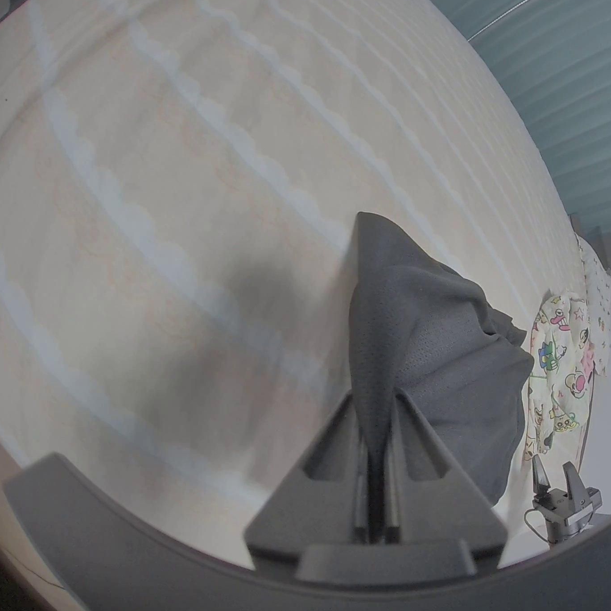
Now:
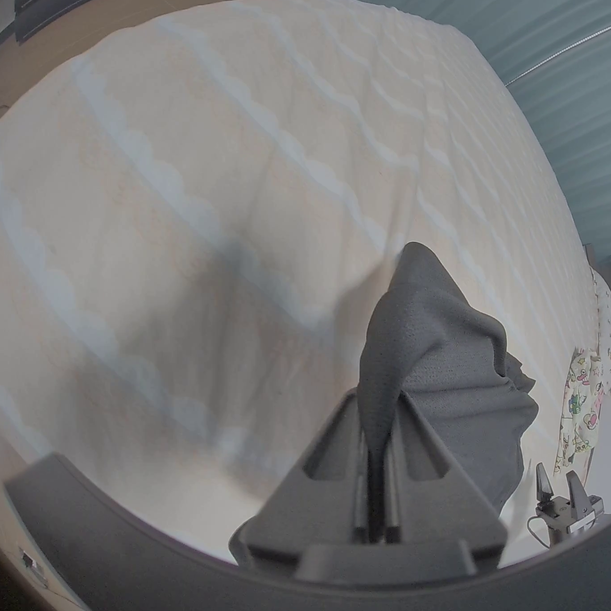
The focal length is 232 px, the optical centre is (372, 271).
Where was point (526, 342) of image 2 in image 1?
[399, 182]
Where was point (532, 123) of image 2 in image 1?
[501, 79]
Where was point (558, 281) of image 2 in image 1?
[506, 186]
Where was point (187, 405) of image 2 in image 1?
moved
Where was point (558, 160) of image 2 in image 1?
[532, 118]
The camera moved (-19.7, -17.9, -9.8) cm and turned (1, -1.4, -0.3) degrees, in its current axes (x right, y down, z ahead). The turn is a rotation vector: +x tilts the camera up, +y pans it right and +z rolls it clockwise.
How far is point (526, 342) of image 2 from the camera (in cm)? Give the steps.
In image 1: (399, 182)
Lens distortion: too large to triangulate
Depth ~ 29.6 cm
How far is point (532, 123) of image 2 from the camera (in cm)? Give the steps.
In image 1: (501, 79)
Lens distortion: too large to triangulate
Depth ~ 105.9 cm
